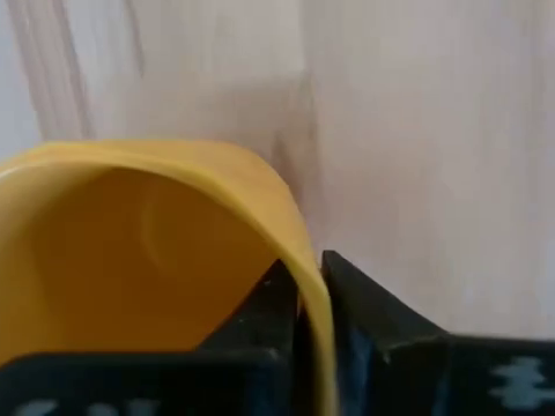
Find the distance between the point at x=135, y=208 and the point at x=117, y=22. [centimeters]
About 7.7 cm apart.
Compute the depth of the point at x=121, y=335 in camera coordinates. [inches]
I'd estimate 5.2 in.
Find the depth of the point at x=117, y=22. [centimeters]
Somewhere near 15.2 cm.
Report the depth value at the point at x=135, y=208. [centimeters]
Roughly 15.1 cm from the viewpoint.
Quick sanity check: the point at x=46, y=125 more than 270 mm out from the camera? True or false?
false
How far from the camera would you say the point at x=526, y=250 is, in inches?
6.7 in or so.
